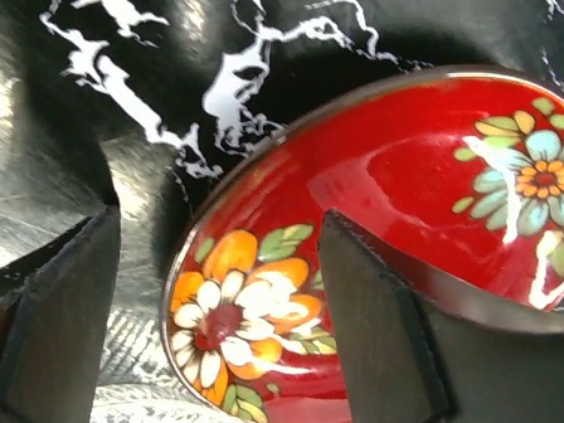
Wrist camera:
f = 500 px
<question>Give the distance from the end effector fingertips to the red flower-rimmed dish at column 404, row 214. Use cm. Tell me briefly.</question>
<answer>approx 6.9 centimetres</answer>
